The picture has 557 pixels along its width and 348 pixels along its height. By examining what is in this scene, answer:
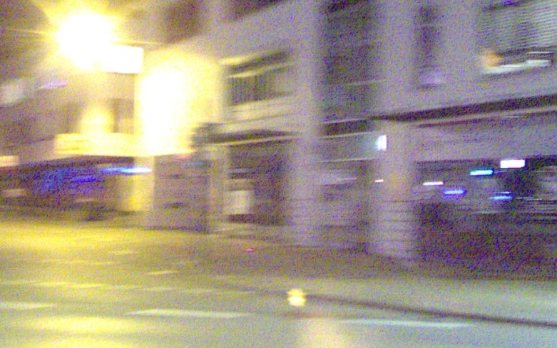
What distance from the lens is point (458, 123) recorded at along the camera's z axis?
57.6ft

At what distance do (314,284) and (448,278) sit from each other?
3176mm

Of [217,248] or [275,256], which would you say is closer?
[275,256]

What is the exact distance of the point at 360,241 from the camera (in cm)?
2274

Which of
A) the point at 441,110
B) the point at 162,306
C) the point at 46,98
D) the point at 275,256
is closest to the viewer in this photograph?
the point at 162,306

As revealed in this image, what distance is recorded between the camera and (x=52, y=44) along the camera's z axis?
141 feet

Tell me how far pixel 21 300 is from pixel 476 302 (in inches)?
277

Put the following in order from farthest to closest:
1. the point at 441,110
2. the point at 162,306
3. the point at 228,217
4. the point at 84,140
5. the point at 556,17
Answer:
the point at 84,140, the point at 228,217, the point at 441,110, the point at 556,17, the point at 162,306

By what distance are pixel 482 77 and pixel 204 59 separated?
13.2m

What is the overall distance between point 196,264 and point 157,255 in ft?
9.43

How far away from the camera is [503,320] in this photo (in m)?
10.2

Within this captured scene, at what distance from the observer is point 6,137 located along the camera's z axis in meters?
53.5

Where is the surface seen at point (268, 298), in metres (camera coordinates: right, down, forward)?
(-0.18, 1.97, 11.67)

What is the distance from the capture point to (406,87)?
18882 mm

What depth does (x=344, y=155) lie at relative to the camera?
883 inches

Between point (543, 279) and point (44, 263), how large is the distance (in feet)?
35.2

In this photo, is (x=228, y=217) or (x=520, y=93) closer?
(x=520, y=93)

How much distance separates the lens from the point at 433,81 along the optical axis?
18.4 meters

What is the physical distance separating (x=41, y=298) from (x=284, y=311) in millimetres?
3867

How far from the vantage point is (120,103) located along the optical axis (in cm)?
3834

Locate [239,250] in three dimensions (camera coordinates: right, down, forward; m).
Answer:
(-1.14, 2.11, 20.11)

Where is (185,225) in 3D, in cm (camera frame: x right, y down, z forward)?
(-431, 229, 3239)

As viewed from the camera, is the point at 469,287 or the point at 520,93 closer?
the point at 469,287
